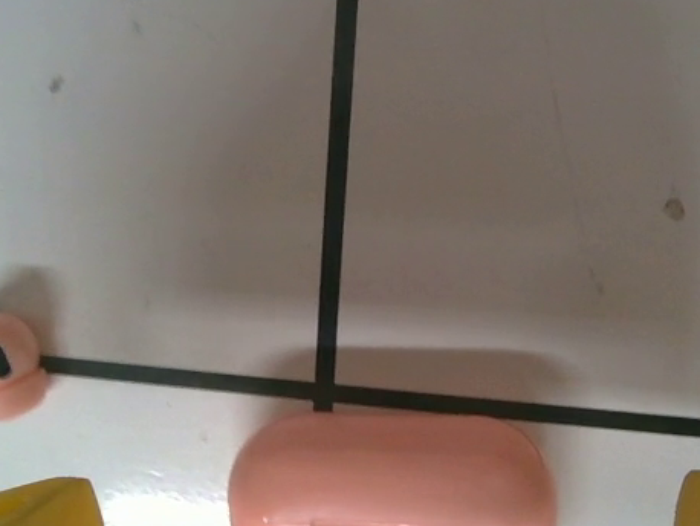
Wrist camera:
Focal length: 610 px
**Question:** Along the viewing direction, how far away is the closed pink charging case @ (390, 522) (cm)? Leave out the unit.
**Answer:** 10.3

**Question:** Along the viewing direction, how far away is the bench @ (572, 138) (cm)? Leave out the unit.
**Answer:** 10.9

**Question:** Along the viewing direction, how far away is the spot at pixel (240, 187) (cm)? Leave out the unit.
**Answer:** 11.8

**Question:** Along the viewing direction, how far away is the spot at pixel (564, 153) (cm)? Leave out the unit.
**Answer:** 11.0

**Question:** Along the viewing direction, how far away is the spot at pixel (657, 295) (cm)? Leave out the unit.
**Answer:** 11.1

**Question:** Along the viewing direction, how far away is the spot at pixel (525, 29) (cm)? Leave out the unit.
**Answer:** 10.8

